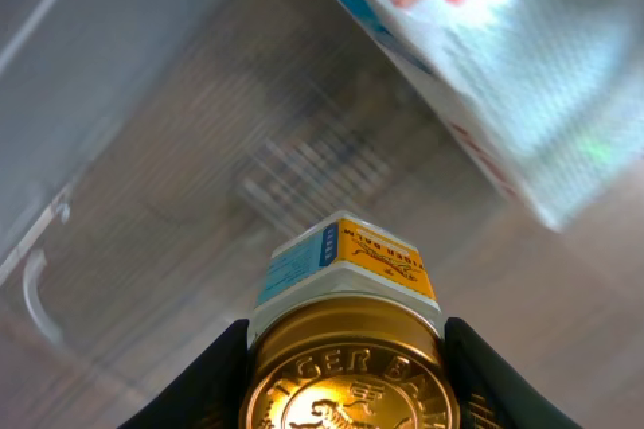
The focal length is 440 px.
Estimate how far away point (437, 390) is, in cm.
7.8
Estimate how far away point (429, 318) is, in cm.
8.9
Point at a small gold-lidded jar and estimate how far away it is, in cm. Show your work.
Location: (347, 361)
Endpoints: (254, 361), (441, 361)
Apparent size = 441 − 254 = 187 px
Real size ≈ 3.3 cm
Depth = focal length × real size ÷ apparent size = 440 × 3.3 ÷ 187 = 7.8 cm
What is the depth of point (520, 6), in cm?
8.2
